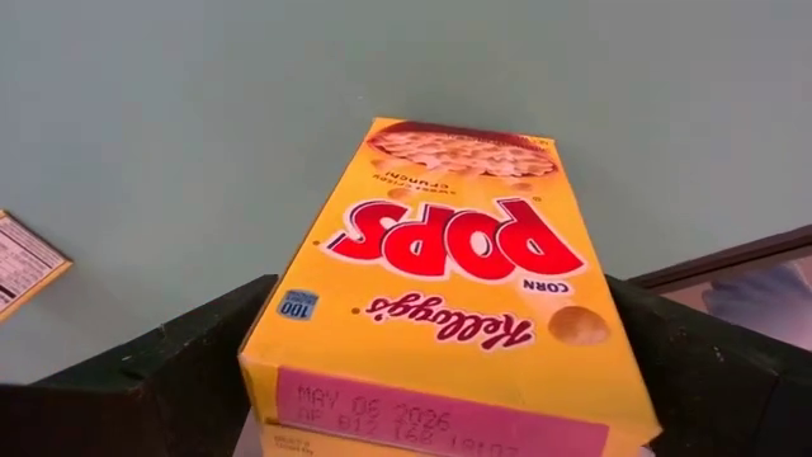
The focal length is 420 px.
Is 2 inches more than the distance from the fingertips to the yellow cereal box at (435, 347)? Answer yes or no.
yes

